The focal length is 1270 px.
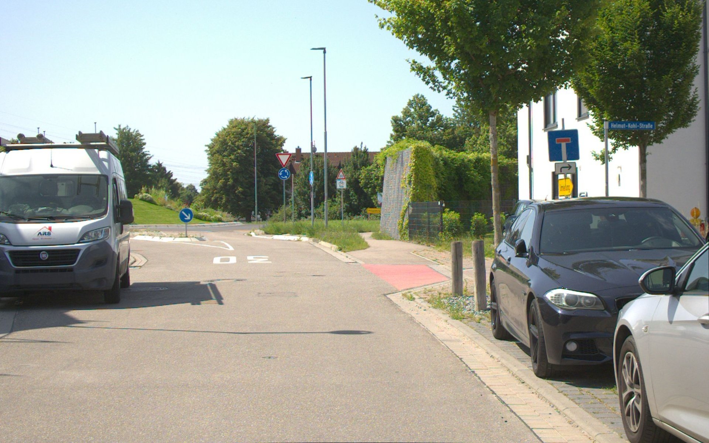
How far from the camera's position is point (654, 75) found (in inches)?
963

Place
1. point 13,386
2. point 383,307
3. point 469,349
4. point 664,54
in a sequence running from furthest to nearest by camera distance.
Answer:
point 664,54 → point 383,307 → point 469,349 → point 13,386

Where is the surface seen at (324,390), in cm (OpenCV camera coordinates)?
(-22, 136, 1002)

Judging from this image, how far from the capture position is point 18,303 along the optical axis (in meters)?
19.9

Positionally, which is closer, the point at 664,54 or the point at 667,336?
the point at 667,336

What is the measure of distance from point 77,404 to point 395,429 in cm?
252

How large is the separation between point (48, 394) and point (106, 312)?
25.4 ft

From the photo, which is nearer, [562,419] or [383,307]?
[562,419]

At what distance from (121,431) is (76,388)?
6.18 ft

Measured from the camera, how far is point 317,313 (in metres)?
17.2

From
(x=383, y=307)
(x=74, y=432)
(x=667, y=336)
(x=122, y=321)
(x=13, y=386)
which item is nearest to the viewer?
(x=667, y=336)

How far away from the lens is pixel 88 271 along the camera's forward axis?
18.2 m

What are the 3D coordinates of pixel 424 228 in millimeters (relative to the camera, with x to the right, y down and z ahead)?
(2701, 422, 47416)

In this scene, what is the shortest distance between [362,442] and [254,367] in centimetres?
365

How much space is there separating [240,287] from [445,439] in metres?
14.0

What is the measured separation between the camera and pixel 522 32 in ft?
57.3

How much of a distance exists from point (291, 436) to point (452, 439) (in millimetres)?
1053

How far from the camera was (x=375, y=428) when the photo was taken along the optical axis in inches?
331

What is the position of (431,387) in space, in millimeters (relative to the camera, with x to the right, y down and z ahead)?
(641, 1369, 10227)

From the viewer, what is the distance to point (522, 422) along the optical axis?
8667 mm

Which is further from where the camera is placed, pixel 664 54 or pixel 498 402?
pixel 664 54

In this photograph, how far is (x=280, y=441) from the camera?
794 centimetres

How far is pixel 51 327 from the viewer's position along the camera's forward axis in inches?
595
